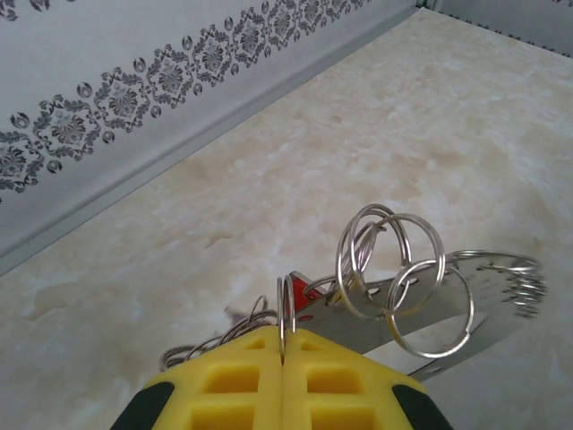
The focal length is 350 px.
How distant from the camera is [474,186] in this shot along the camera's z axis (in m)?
0.383

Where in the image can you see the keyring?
[470,310]

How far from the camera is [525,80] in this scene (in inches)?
19.94

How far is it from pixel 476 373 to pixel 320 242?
0.542ft

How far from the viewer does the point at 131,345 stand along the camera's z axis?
0.931 feet

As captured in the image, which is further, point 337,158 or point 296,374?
point 337,158

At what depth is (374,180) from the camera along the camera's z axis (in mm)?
390

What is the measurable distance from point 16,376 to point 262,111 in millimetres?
373

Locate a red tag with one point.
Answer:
(302, 294)

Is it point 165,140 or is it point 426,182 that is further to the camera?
point 165,140

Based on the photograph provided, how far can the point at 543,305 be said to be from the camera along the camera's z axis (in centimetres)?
30.1

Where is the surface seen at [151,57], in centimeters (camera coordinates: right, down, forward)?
(-13.3, -16.5, 36.1)

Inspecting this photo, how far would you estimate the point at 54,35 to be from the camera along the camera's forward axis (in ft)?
0.943

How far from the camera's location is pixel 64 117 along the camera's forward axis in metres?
0.329

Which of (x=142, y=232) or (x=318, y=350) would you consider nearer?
(x=318, y=350)

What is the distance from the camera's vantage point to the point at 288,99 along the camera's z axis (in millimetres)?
478

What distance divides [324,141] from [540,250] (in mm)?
250

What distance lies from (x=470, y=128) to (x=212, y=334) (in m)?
0.394

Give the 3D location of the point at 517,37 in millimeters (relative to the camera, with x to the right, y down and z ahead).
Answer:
(435, -331, 638)
